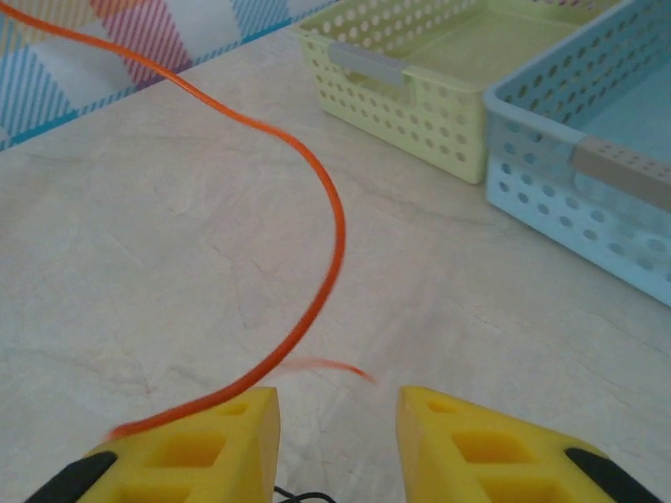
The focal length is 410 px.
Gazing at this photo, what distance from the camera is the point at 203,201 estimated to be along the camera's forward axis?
0.353 metres

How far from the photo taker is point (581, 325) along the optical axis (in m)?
0.221

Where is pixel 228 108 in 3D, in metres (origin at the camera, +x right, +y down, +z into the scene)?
(-0.112, -0.158, 0.448)

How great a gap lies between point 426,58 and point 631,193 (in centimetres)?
31.9

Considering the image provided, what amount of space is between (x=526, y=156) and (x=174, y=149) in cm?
33.3

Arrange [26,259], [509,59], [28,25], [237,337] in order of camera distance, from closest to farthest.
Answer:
1. [237,337]
2. [26,259]
3. [509,59]
4. [28,25]

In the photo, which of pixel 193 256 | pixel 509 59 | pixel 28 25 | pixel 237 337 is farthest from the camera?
pixel 28 25

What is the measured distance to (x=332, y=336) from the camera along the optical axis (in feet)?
0.803

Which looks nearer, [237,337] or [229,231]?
[237,337]

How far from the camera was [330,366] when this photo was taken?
9.15 inches

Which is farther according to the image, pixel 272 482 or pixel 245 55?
pixel 245 55

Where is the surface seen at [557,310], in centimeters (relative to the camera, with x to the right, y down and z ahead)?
(12.7, 3.2, 22.9)

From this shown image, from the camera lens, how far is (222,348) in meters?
0.253

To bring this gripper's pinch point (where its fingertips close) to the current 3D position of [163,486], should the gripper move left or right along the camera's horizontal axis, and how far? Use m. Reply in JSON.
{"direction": "left", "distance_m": 0.025}

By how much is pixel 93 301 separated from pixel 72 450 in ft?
0.354

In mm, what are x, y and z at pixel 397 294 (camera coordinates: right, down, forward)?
(42, 26, 256)

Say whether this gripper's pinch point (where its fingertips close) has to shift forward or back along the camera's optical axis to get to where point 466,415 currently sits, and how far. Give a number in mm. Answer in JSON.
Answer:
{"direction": "back", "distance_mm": 19}

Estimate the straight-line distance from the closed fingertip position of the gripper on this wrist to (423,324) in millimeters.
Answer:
156

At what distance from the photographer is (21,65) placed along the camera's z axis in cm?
50.3

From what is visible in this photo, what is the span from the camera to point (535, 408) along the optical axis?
0.652ft

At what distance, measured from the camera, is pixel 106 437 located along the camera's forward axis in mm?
227

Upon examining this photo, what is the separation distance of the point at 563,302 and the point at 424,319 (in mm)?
79

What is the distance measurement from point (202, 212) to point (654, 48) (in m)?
0.390

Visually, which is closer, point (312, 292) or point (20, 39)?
point (312, 292)

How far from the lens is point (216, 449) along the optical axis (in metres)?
0.070

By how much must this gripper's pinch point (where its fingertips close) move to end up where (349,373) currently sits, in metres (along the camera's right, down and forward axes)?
(0.009, 0.032, 0.135)

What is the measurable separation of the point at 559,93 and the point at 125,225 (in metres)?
0.349
